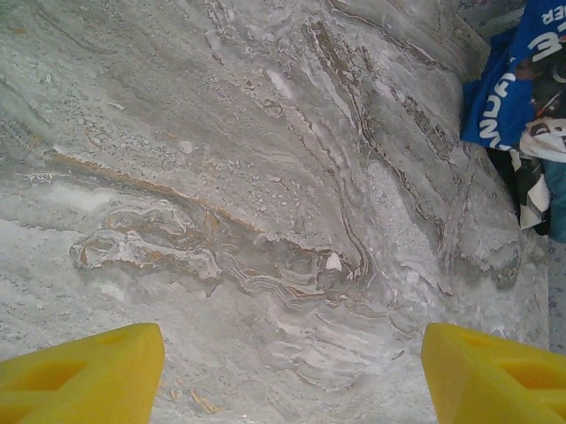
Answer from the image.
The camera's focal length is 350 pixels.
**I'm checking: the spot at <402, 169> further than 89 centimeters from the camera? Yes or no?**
No.

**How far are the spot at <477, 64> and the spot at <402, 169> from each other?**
Just about 28.9 centimeters.

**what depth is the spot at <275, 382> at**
Looks like 29.7 centimeters.

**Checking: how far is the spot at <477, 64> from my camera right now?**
The depth is 56.1 centimeters.

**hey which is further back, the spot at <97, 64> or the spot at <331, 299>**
The spot at <331, 299>, it's more distant.

